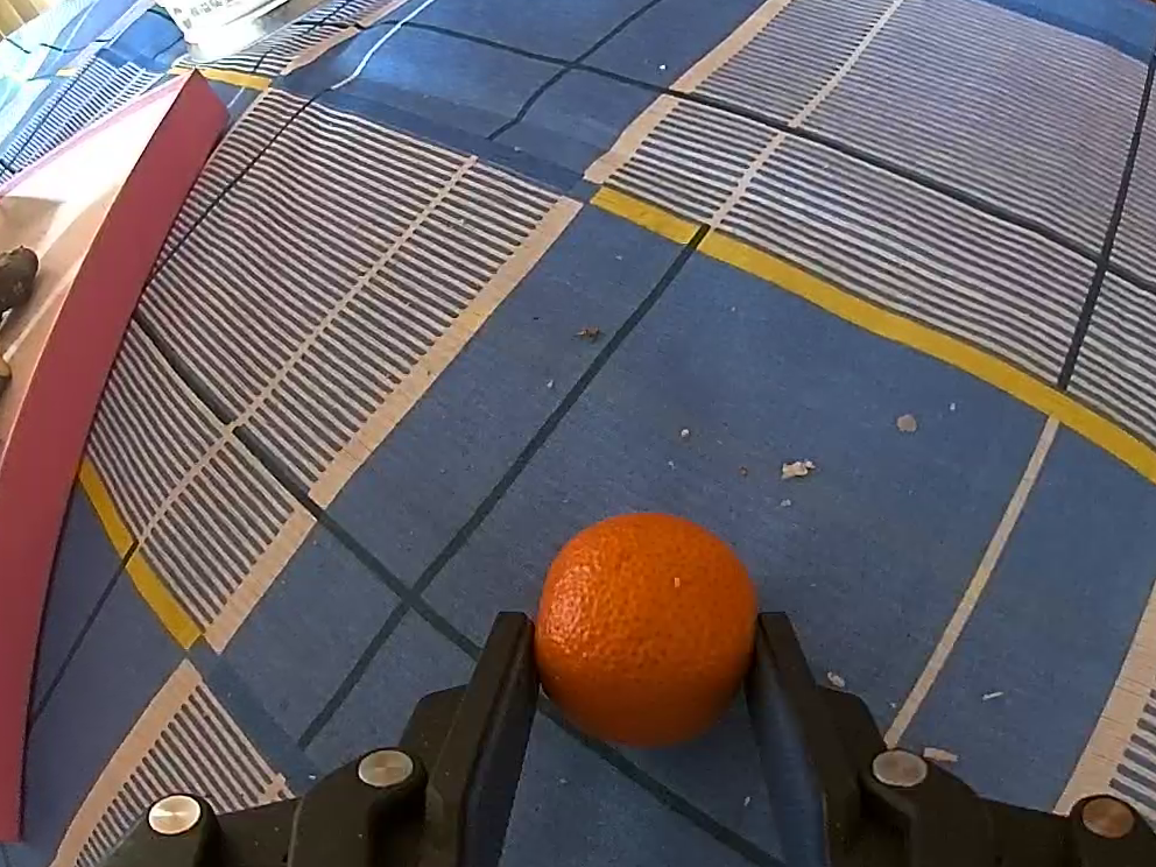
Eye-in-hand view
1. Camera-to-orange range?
approximately 10.3 cm
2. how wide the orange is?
approximately 3.5 cm
